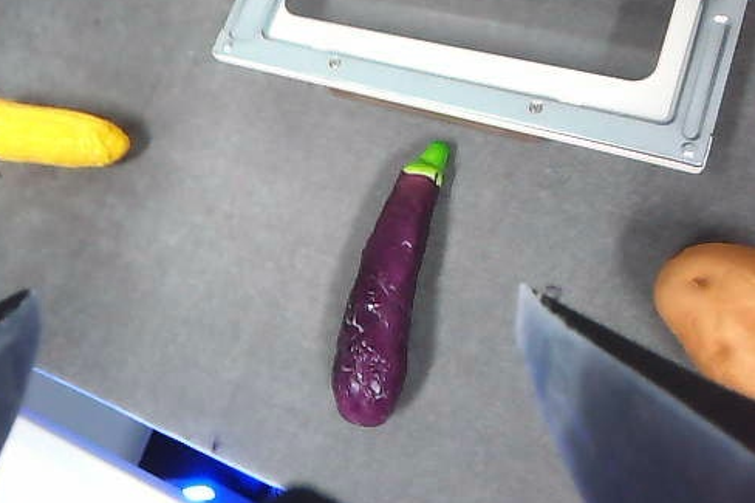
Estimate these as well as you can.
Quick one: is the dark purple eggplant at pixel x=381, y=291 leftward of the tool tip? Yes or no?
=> No.
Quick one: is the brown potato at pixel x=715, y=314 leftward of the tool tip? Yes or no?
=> No.
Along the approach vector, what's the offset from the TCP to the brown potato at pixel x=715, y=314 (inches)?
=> Approx. 6.4 in.
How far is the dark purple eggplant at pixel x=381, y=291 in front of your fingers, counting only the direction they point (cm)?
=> 22.2 cm in the pointing direction.
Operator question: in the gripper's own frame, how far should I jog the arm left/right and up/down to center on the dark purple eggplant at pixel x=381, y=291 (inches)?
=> Move 2.0 in right and 5.1 in down.
